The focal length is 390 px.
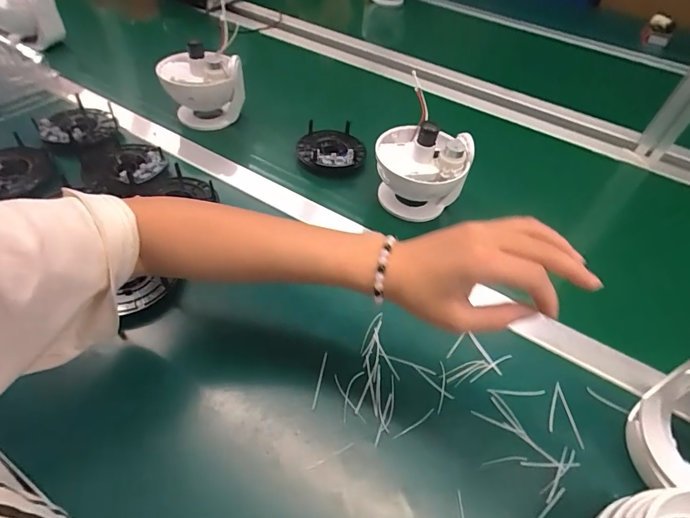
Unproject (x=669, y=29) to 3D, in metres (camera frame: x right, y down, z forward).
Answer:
(0.933, -0.661, 1.130)

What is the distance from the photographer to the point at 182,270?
30.6cm

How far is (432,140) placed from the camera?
0.478 metres

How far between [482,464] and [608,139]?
704mm

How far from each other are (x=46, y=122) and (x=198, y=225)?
0.426 meters

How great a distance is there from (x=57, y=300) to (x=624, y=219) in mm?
917

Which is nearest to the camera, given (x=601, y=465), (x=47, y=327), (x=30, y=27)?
(x=47, y=327)

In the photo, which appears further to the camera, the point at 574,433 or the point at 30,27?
the point at 30,27

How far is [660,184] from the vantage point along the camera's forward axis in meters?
0.712

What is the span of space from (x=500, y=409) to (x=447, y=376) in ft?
0.177

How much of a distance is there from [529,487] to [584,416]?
9.0cm

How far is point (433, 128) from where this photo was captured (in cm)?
46.7

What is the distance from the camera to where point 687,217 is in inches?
28.34

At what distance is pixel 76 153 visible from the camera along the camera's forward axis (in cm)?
52.7

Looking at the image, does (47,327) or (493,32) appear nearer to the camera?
(47,327)

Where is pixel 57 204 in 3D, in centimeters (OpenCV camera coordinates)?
(-18.6, -3.5, 25.5)

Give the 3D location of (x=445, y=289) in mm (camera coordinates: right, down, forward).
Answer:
(62, 19, 244)

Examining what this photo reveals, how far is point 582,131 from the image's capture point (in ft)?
2.537

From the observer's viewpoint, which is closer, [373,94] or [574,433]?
[574,433]

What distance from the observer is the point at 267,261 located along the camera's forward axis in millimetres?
287

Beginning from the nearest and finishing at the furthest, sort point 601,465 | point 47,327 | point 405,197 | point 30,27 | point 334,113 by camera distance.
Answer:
1. point 47,327
2. point 601,465
3. point 405,197
4. point 30,27
5. point 334,113

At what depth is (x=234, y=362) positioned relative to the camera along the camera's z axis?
42.1 centimetres

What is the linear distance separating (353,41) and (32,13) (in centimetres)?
61.8
